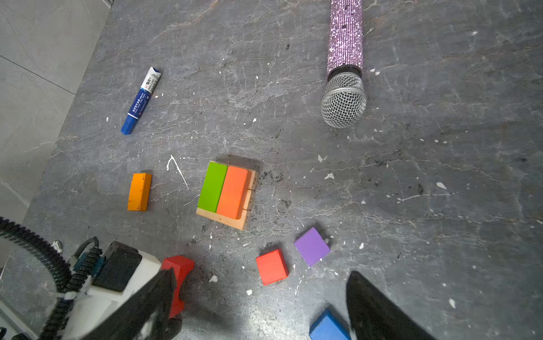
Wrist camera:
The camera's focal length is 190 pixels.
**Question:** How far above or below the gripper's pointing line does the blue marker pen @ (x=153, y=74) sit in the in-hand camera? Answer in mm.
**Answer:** 76 up

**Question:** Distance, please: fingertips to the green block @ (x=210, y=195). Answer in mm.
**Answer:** 171

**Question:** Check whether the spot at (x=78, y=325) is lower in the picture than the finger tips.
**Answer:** yes

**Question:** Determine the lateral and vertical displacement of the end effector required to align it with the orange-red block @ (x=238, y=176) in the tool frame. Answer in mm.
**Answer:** 26 left / 29 down

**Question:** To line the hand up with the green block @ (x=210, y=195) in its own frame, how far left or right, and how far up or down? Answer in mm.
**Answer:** 64 left / 53 down

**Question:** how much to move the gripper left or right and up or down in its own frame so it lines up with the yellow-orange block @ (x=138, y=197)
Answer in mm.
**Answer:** 194 left / 88 down

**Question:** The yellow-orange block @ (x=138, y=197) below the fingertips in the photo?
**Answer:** no

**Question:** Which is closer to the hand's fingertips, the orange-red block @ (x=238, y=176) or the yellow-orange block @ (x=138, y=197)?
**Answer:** orange-red block

